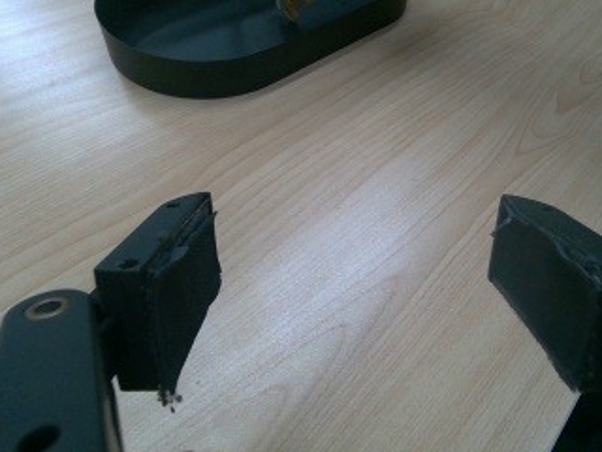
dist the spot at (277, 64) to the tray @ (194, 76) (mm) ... 60
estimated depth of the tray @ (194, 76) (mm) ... 276
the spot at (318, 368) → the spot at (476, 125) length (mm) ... 212
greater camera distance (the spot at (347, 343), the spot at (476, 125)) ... spot at (476, 125)
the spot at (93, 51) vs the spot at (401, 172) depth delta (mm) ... 57
